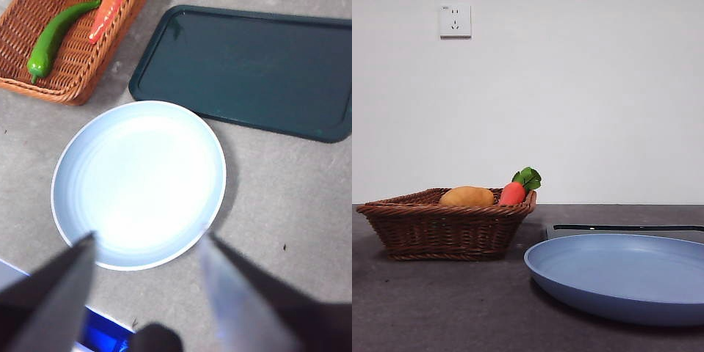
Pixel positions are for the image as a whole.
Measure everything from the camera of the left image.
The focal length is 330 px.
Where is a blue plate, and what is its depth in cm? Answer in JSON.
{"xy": [138, 182], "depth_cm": 38.5}
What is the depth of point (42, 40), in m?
0.460
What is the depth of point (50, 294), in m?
0.082
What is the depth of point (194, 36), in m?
0.447
